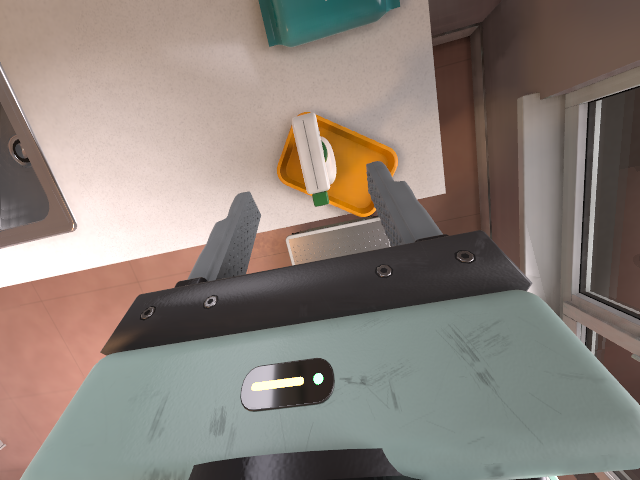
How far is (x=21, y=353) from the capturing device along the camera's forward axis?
1.798m

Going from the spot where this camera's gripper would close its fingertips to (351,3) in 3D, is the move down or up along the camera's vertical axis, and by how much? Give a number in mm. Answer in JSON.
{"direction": "up", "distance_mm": 317}

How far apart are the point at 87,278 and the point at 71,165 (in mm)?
1644

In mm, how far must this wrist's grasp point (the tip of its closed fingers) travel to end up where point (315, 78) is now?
360

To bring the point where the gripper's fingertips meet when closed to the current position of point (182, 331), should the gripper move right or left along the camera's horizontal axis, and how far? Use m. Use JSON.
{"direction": "left", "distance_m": 0.030}

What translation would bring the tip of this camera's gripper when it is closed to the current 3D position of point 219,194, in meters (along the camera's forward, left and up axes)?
(0.316, 0.201, 0.061)

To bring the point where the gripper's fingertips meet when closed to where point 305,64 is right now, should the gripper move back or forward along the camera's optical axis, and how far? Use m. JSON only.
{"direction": "forward", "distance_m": 0.249}

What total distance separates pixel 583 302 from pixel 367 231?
920 millimetres

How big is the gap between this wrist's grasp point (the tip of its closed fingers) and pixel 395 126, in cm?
34.9

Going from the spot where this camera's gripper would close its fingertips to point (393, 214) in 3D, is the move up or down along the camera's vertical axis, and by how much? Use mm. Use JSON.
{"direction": "down", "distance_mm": 21}

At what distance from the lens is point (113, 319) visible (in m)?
1.662

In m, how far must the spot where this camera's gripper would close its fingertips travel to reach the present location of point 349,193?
0.309

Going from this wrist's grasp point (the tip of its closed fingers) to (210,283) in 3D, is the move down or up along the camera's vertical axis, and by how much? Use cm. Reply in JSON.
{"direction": "down", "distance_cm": 4.6}

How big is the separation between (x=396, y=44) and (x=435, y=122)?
5.73 inches

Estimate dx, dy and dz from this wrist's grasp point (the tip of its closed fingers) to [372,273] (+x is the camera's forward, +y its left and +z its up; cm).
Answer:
(-8.8, -2.1, -4.1)

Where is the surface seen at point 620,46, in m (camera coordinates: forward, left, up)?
(0.594, -0.793, 0.511)

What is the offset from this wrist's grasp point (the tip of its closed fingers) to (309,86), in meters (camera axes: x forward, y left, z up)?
(0.257, 0.012, 0.244)

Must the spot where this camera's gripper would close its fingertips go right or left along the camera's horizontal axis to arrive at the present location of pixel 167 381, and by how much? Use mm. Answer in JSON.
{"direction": "left", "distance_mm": 28}

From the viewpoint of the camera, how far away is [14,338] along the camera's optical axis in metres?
1.765

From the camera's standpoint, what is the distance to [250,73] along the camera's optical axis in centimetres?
40.7
